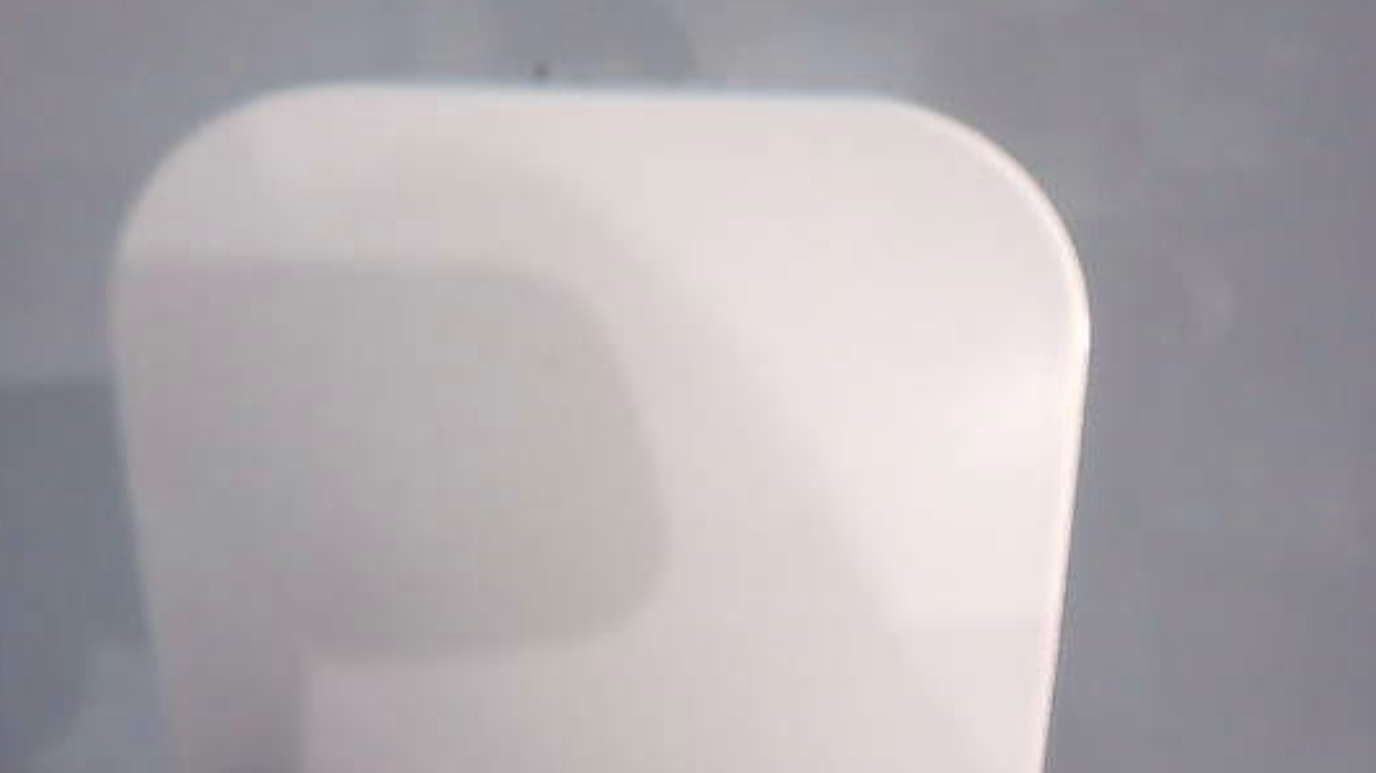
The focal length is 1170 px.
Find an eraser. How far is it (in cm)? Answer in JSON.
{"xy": [601, 536], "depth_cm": 7.9}
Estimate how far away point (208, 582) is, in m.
0.077
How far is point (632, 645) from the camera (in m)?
0.080
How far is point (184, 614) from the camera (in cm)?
7.8
